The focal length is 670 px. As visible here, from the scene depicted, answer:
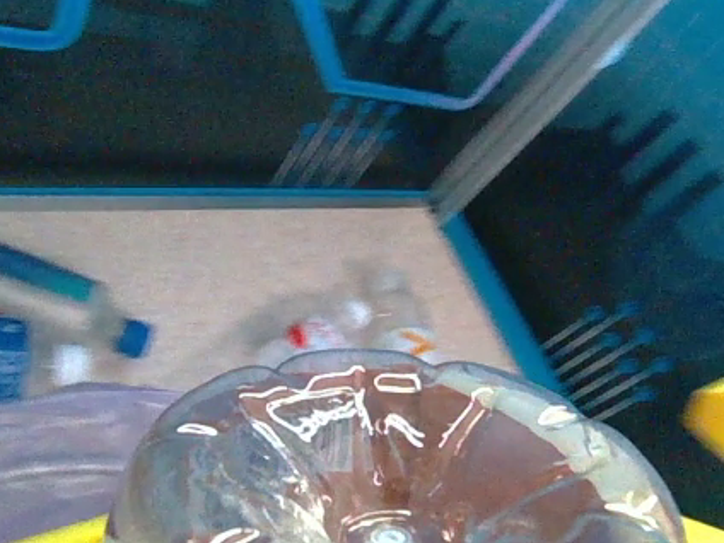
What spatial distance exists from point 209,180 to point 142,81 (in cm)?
16.5

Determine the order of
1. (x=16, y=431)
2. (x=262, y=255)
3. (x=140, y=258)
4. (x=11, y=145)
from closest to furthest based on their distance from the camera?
(x=16, y=431), (x=11, y=145), (x=140, y=258), (x=262, y=255)

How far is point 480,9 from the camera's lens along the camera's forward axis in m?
0.670

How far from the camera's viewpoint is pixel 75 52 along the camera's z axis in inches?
20.32

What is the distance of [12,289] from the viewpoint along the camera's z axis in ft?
1.626

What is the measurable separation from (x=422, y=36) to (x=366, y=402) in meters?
0.641

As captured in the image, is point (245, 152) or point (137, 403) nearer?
point (137, 403)

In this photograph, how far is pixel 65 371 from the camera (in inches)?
18.54

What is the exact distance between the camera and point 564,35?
76.4 centimetres

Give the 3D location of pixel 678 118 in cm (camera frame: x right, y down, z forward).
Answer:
(34.1, -16.4, 71.4)

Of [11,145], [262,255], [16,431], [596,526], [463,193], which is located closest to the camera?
[596,526]

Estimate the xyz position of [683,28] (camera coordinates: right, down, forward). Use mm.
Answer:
(341, -257, 702)

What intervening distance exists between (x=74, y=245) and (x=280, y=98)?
23.9 centimetres

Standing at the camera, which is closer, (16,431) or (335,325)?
(16,431)

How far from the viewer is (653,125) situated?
735mm

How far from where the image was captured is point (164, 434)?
0.235ft

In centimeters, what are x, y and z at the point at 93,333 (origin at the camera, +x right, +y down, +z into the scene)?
(-21.6, 5.0, 53.3)

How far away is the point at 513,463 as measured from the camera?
0.245 feet

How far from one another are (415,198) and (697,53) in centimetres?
38.1

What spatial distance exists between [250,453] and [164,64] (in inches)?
21.67

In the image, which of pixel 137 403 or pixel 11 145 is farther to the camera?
pixel 11 145

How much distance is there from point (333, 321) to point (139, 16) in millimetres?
309

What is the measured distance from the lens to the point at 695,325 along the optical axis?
2.342ft
